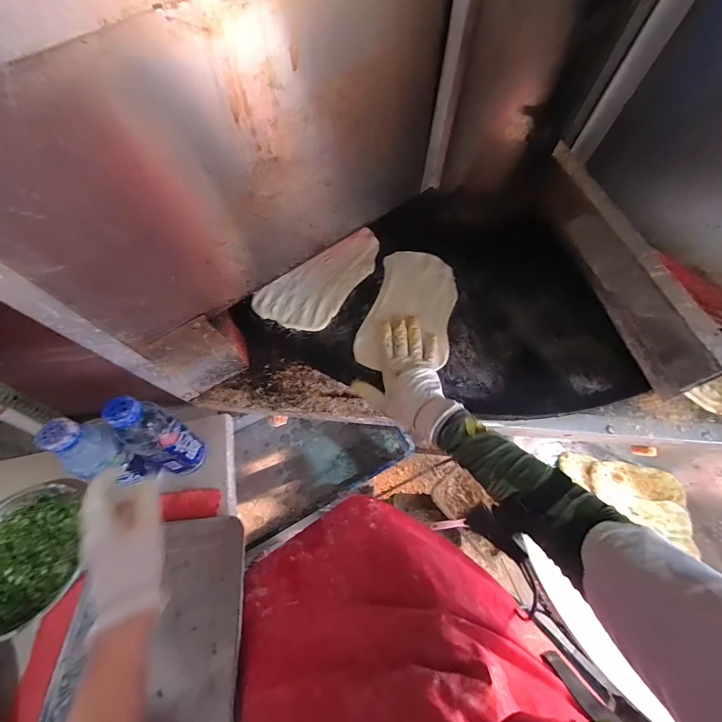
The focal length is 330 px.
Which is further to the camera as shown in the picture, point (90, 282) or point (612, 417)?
point (612, 417)

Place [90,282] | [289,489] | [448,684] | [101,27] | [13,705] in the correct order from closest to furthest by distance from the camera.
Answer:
[101,27]
[90,282]
[448,684]
[13,705]
[289,489]

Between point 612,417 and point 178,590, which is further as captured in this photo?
point 612,417

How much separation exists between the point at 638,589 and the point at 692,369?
8.18 inches

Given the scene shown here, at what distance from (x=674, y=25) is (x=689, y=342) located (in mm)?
339

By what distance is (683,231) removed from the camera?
48.8 cm

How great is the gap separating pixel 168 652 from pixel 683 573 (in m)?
0.59

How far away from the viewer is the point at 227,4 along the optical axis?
0.22m

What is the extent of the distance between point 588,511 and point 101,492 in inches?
19.76

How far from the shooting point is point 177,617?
1.516 feet

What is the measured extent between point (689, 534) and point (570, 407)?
60.6 cm

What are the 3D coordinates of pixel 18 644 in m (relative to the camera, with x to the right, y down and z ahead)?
(-0.478, 0.395, 0.455)

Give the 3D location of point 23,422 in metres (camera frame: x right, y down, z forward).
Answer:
(-1.017, 0.185, 0.986)

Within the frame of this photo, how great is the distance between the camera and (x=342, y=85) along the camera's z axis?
0.32m

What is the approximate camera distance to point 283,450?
0.88 metres

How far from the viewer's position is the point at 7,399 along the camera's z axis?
3.727 feet

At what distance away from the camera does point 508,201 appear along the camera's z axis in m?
0.53

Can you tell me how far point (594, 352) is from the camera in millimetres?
518

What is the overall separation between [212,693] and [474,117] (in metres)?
0.84

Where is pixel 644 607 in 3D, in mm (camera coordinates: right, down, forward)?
(204, 178, 236)

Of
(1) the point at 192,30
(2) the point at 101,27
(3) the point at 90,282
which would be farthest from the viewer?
(3) the point at 90,282

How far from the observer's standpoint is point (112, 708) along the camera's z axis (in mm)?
259

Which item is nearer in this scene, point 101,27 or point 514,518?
point 101,27
